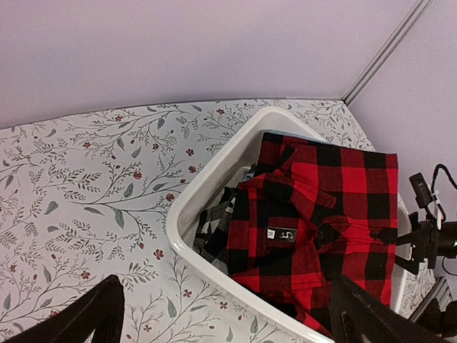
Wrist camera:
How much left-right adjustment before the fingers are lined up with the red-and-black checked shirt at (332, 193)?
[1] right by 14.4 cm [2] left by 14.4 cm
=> [1]
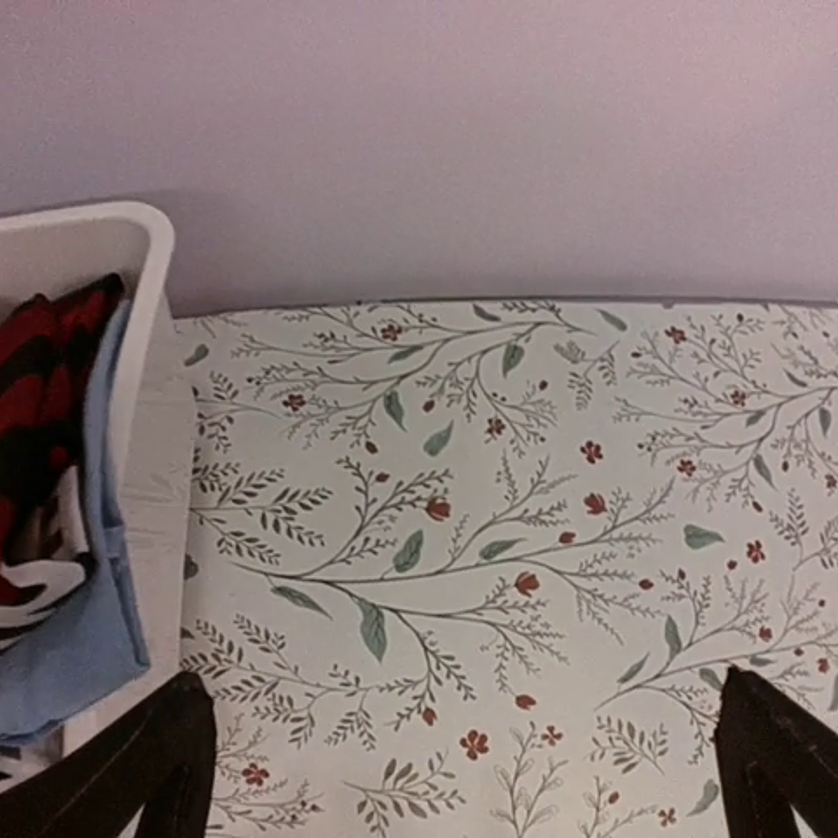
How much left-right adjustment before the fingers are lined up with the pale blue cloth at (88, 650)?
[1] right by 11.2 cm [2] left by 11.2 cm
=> [2]
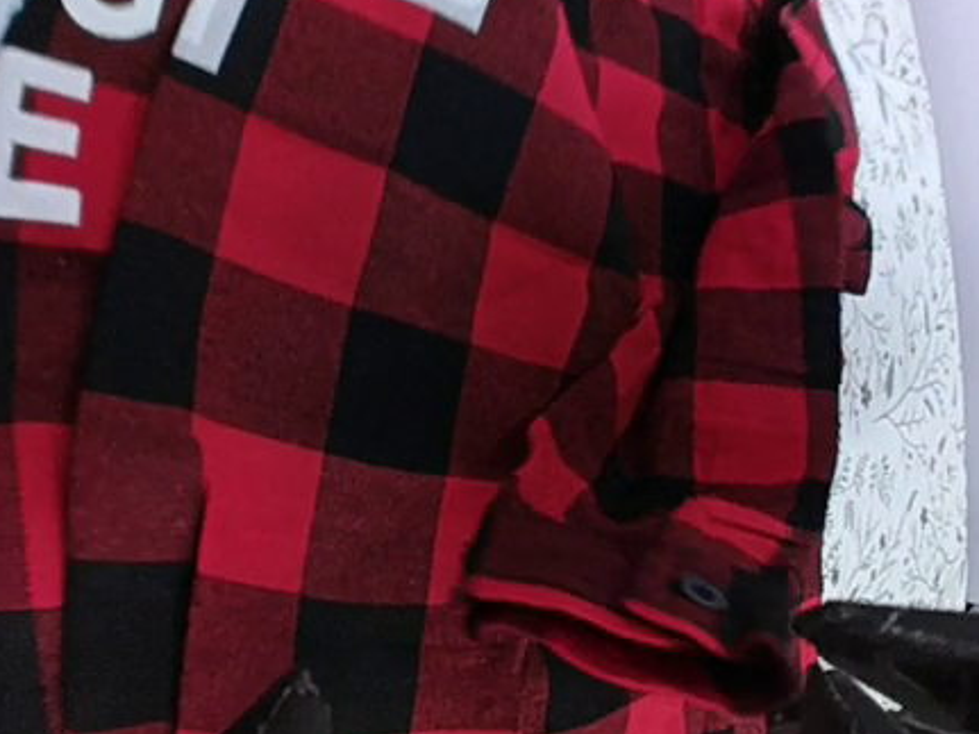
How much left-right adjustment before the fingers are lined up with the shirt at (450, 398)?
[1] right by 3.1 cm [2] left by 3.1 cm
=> [2]
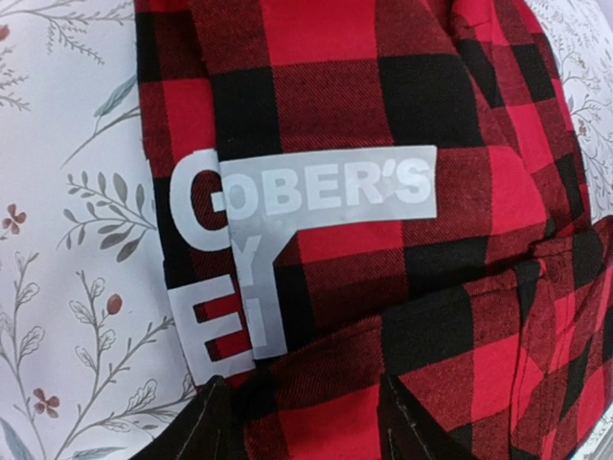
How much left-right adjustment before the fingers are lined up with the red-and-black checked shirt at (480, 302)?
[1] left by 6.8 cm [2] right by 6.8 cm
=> [2]
